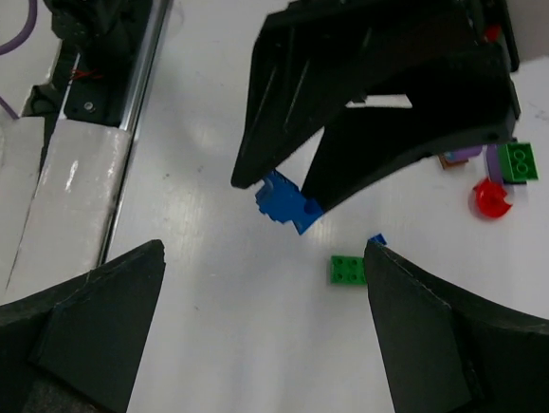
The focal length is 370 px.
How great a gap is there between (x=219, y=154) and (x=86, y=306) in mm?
382

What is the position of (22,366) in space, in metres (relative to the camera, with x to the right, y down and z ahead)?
(-0.047, 0.030, 0.069)

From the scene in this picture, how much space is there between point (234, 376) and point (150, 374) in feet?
0.296

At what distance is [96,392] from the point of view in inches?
3.77

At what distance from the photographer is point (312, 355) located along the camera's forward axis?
16.08 inches

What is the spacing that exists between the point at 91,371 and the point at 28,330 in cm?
2.9

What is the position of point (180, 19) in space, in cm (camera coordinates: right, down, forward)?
(-13.0, -25.8, 50.9)

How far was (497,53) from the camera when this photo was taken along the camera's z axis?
0.495ft

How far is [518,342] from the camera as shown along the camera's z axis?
55 mm

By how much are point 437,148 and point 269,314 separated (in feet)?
0.930

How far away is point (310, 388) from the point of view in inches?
15.75

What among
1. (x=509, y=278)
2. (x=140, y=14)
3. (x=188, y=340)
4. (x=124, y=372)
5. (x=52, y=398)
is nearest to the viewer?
(x=52, y=398)

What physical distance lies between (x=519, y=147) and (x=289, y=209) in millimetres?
382

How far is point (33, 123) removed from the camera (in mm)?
458

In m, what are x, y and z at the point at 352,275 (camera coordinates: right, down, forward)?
(0.086, 0.077, 0.414)

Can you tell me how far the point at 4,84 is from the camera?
480mm

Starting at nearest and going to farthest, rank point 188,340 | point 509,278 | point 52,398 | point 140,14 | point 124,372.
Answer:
point 52,398, point 124,372, point 188,340, point 509,278, point 140,14

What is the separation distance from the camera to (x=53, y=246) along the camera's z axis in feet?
1.385

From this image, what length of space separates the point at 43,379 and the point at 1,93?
0.538m

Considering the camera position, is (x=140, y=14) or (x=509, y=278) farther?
(x=140, y=14)

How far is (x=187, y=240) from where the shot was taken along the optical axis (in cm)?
43.4

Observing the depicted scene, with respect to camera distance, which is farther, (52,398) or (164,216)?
(164,216)

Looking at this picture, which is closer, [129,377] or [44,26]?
[129,377]
